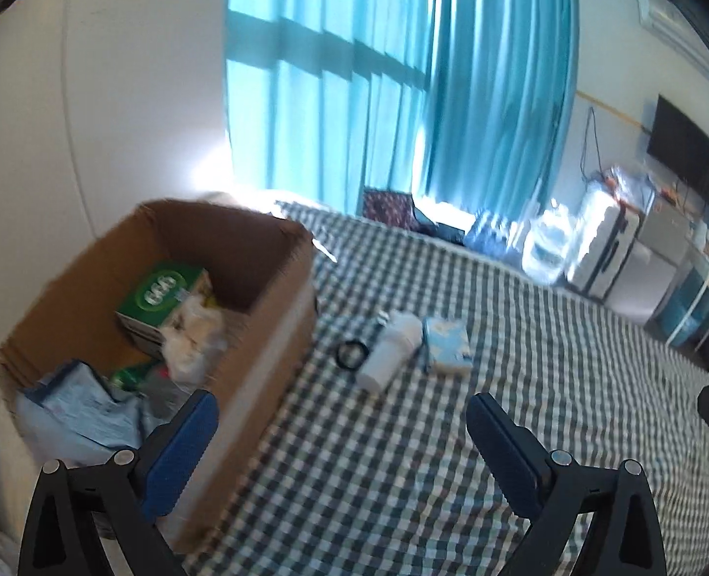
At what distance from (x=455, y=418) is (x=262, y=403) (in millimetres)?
197

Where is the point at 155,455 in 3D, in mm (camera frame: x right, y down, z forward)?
(-52, 43, 57)

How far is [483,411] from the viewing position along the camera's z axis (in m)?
0.088

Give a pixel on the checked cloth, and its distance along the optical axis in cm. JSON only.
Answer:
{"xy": [501, 374], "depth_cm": 32.5}

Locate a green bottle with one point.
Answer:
[131, 376]

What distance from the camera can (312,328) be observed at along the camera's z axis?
34.3 centimetres

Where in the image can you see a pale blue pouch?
[77,406]

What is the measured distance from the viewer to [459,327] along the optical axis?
364 millimetres

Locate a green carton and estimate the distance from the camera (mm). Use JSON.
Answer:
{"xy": [162, 296], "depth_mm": 282}

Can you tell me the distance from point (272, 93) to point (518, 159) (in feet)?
5.208

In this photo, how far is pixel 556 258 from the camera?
1407 mm

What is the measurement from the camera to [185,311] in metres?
0.278

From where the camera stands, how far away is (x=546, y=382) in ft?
1.043

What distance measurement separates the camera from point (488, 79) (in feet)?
4.622

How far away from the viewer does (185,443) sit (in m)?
0.071

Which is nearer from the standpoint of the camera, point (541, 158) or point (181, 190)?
point (181, 190)

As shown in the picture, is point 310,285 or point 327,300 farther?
point 327,300

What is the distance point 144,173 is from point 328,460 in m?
0.518

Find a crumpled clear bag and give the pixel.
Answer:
(194, 337)

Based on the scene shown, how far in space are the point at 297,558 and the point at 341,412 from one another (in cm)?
15.7

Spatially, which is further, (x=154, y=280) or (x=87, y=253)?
(x=154, y=280)

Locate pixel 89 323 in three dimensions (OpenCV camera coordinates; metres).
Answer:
(-0.287, 0.033, 0.231)
